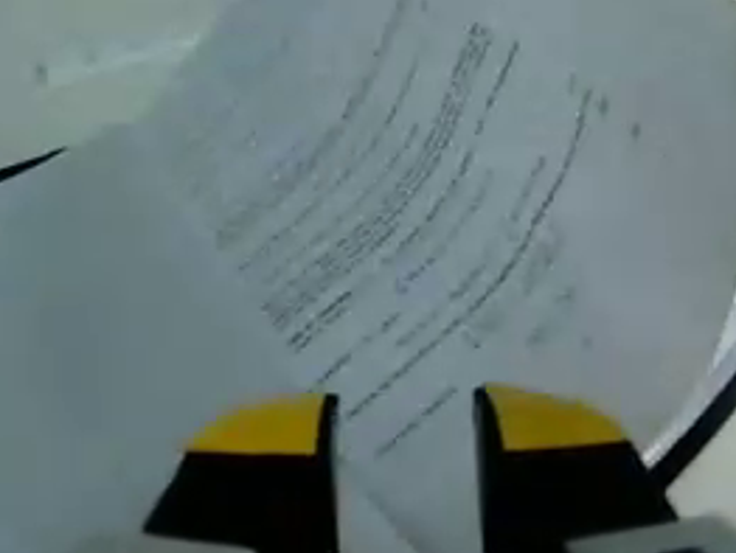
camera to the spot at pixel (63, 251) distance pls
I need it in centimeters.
25 cm

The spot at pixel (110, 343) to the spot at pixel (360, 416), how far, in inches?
4 in

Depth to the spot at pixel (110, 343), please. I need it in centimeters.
21 cm

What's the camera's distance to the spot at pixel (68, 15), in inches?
20 in

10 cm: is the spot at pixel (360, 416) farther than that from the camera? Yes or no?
yes

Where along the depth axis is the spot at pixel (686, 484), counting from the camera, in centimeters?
17 cm

